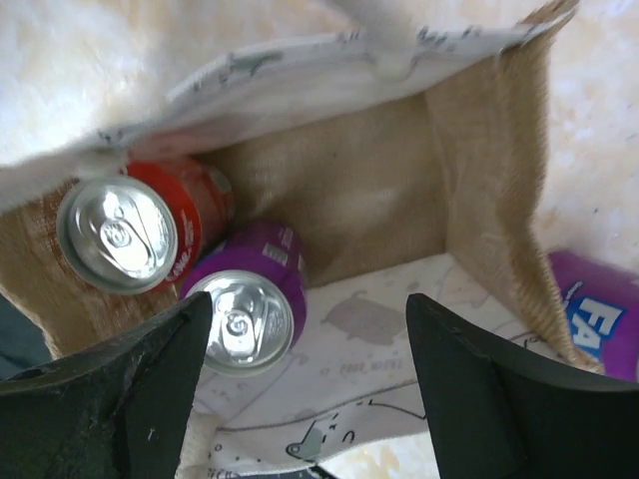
Query: Must the jaws be moved left so they line up with the red can at pixel (x=196, y=192)?
Result: Yes.
Query: Must the jaws be moved left so they line up with the bag at pixel (x=389, y=174)?
Result: No.
Query: Must the jaws be moved left so they line up with the pale loop handle at pixel (x=393, y=44)?
Result: No.
Query: Must the jaws be moved left so they line up with the purple aluminium can at pixel (x=600, y=293)?
Result: No.
Query: Along the approach vector, what's the offset from the TCP to the purple aluminium can at pixel (x=600, y=293)? Reply in plain English.
Result: Close to 0.041 m.
Query: How far off is the bag at pixel (x=389, y=174) from whoever took this picture? Reply in plain English.
Result: Maybe 0.282 m.
Query: Would the gripper still be short of the red can at pixel (x=196, y=192) after advancing 0.03 m in the direction it points?
Result: Yes.
Query: how far in front of the tool tip is the pale loop handle at pixel (x=393, y=44), along the approach
Reply in plain English.
Result: Estimated 0.043 m.
